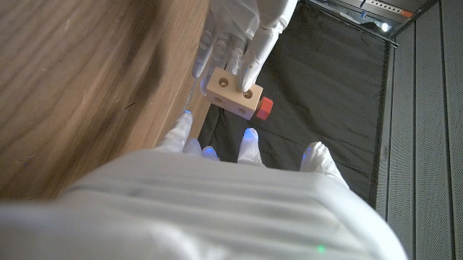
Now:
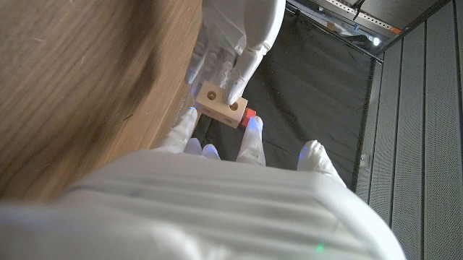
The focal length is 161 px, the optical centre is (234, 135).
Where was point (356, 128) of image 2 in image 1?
[373, 116]
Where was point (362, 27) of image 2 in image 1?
[369, 13]
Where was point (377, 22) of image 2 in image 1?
[386, 7]
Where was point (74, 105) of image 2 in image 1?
[61, 83]
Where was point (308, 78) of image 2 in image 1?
[319, 67]
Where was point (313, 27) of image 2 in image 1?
[321, 14]
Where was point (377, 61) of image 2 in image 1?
[392, 45]
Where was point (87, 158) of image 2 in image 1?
[83, 151]
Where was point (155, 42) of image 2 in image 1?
[157, 18]
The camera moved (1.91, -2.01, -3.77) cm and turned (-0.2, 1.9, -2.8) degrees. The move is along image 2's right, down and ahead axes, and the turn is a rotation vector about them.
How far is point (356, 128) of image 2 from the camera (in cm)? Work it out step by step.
Same point in image 1: (373, 116)
Lens distortion: small
Corrected for the turn = (373, 116) rotated by (0.2, -1.9, 2.8) degrees = (365, 122)
Shift in x = 365 − 356 = 9 px, too small to triangulate
Depth by eye ≈ 85.7 cm
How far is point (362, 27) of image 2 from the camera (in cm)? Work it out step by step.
Same point in image 1: (369, 13)
Lens distortion: small, but non-square pixels can throw off triangulation
Depth by eye ≈ 181.4 cm
